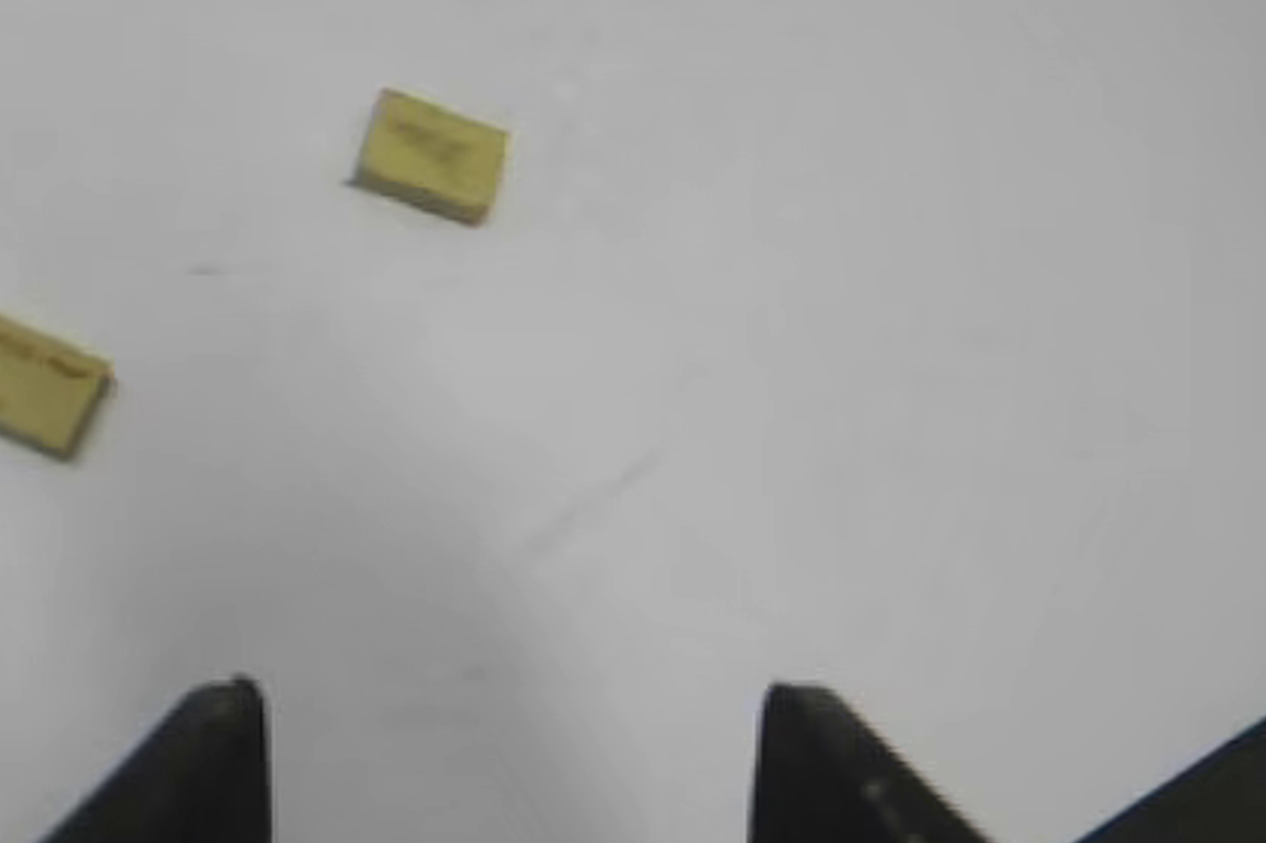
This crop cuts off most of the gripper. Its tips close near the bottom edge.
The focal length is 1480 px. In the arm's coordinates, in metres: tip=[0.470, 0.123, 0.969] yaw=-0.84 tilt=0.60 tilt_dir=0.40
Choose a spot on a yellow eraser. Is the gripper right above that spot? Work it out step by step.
Yellow eraser: at (10, 379)
Where the gripper would land: (287, 745)
Offset right in the picture ≈ -0.058 m
Offset up in the picture ≈ 0.073 m
Picture right, in the arm's axes = (cos(yaw), sin(yaw)) = (cos(-0.84), sin(-0.84)) = (0.667, -0.745)
Picture up, in the arm's axes = (-sin(yaw), cos(yaw)) = (0.745, 0.667)
Move = offset right × picture right + offset up × picture up = -0.058 × (0.667, -0.745) + 0.073 × (0.745, 0.667) = (0.016, 0.092) m
Goal = tip + move = (0.470, 0.123) + (0.016, 0.092) = (0.486, 0.215) m
Length of the move = √(0.016² + 0.092²) = 0.093 m
Lined up (within 0.02 m)? 0.093 ≥ 0.02, so no
